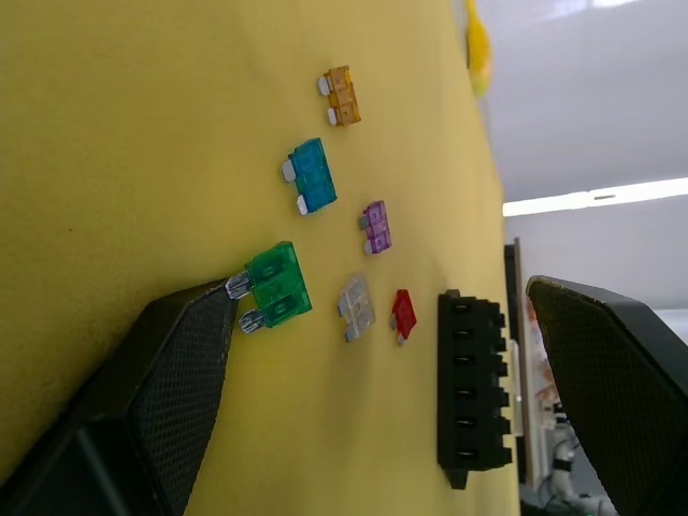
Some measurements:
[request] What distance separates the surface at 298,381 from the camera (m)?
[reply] 0.110 meters
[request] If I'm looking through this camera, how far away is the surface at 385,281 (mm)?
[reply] 176 millimeters
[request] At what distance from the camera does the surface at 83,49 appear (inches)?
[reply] 2.6 inches
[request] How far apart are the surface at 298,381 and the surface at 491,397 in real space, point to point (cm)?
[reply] 15.4 centimeters
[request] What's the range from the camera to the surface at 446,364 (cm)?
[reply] 23.7 centimeters
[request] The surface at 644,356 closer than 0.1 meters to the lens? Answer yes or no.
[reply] Yes
